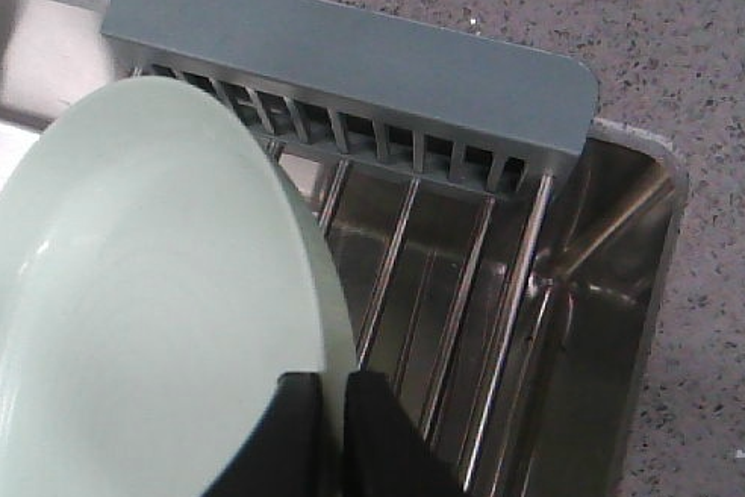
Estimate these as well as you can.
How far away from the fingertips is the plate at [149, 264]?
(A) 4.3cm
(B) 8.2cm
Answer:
B
